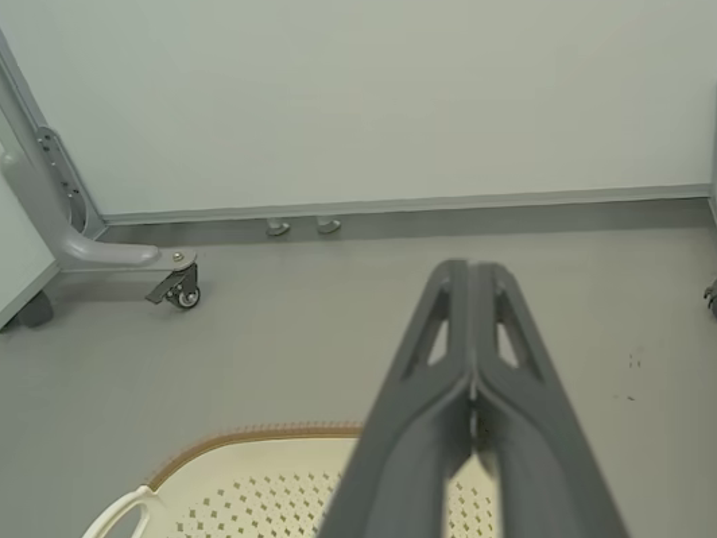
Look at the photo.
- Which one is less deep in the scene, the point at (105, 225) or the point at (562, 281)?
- The point at (562, 281)
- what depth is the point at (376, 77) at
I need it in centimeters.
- About 83.9 centimeters
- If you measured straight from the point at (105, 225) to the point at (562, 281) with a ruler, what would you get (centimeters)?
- About 73.3 centimeters
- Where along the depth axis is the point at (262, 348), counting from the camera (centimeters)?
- About 87.9 centimeters
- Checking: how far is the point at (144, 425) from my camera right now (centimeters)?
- About 82.1 centimeters
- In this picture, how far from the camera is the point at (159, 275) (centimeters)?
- About 105.7 centimeters
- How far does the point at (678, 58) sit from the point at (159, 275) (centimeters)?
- About 79.6 centimeters
